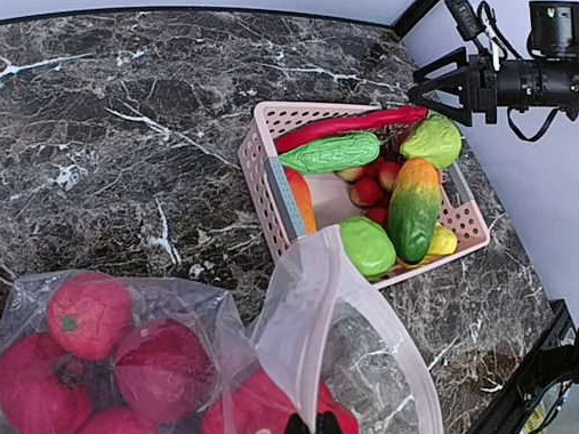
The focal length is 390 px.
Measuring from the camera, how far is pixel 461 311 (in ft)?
1.684

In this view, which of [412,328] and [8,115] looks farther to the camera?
[412,328]

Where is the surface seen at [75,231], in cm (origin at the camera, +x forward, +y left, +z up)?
(32.5, 19.7, -1.3)

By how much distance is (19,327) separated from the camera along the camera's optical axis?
0.242 m

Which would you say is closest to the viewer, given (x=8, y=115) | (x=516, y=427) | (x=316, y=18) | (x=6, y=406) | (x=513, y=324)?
(x=6, y=406)

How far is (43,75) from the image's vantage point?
366mm

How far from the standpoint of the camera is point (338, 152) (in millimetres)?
444

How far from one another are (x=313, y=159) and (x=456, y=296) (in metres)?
0.289

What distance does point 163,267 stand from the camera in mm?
352

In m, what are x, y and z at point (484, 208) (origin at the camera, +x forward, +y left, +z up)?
(0.656, -0.357, 0.016)

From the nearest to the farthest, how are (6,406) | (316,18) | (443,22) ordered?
(6,406), (316,18), (443,22)

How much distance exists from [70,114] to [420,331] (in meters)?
0.484

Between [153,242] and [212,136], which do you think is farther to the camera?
[212,136]

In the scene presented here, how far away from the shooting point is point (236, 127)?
46.3 centimetres

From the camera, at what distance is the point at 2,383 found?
7.79 inches

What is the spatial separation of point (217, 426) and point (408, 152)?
1.215 feet

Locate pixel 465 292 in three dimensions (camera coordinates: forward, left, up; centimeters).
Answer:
(53.3, -26.0, -11.2)

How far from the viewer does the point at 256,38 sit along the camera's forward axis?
1.815ft

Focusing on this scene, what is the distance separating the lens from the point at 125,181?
369 mm

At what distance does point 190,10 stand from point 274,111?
0.267 meters

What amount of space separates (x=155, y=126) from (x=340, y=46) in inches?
15.65

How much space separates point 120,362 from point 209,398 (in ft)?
0.218

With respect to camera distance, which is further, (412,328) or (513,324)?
(513,324)
